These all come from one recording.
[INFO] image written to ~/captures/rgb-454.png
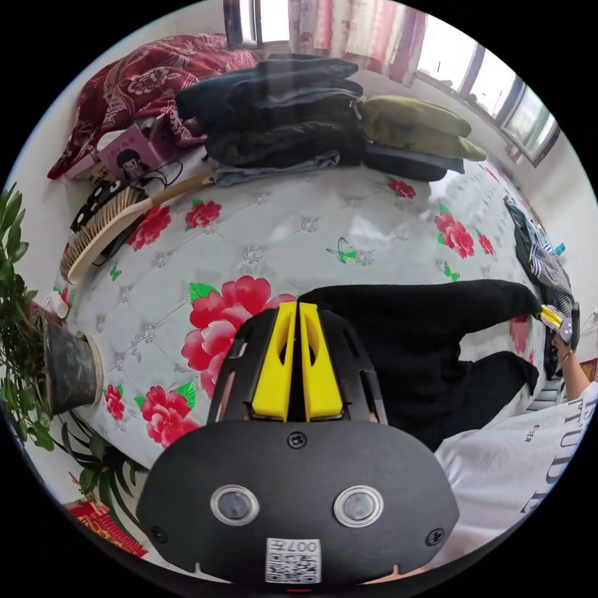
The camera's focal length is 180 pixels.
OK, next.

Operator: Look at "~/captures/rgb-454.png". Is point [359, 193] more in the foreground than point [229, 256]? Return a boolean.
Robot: false
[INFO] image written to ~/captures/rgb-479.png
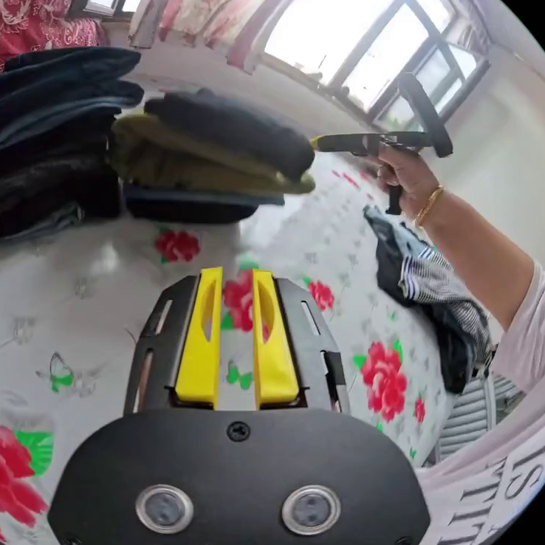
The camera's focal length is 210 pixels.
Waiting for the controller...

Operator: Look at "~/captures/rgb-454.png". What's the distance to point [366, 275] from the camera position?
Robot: Maybe 30.9cm.
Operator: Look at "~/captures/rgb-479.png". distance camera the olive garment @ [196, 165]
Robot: That's 25.9cm.
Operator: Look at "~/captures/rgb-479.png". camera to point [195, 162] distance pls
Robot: Point [195, 162] sits about 25.7cm away.
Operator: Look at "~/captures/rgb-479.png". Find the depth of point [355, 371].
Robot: Around 42.2cm.
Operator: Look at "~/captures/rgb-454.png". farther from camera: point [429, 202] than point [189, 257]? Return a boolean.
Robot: true
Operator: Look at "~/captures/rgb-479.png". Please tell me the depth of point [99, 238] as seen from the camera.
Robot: The depth is 27.2cm.
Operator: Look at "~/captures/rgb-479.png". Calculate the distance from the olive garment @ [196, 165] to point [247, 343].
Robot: Close to 28.8cm.
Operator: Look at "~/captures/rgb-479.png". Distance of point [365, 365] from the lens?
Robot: Around 44.7cm.
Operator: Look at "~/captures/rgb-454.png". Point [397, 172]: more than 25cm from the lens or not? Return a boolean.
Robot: true
